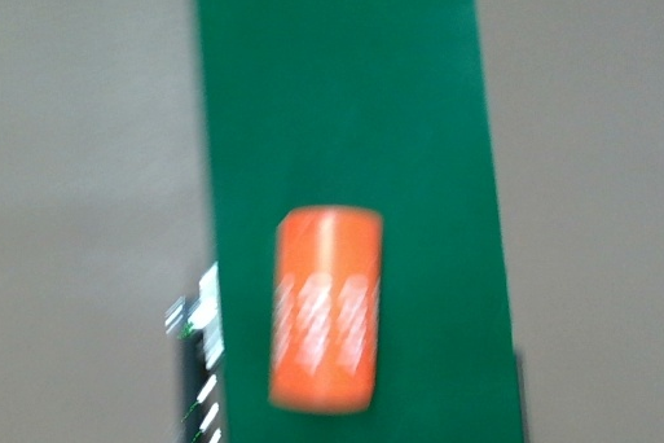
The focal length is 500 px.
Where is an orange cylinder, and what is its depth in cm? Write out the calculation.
Location: (328, 307)
Opposite edges: (275, 307), (378, 312)
Size in the image = √((378 - 275)² + (312 - 307)²) = 103 px
Physical size ≈ 5.2 cm
Distance = focal length · physical size / size in the image = 500 · 5.2 / 103 = 25.2 cm
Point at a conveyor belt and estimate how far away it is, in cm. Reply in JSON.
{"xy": [377, 110], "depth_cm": 26.3}
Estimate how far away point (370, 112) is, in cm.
26.3
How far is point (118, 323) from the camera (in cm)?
32.6
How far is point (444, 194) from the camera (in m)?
0.260
